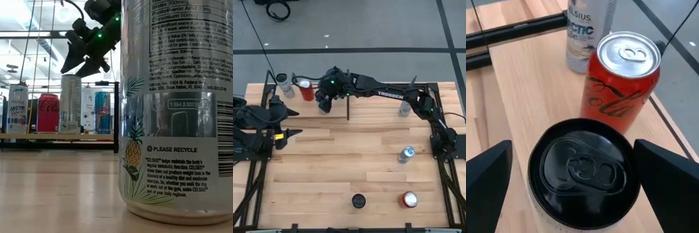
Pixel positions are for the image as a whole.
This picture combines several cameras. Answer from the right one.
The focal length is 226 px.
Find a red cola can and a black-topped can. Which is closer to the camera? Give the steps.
Red cola can: at (620, 77), depth ≈ 18.6 cm
Black-topped can: at (585, 174), depth ≈ 10.9 cm
Depths: 10.9 < 18.6
Closer to the camera: black-topped can
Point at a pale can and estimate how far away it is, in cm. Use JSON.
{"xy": [591, 14], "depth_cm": 25.0}
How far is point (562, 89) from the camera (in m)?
0.325
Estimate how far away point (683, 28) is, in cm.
169.7
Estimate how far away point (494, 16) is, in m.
0.486
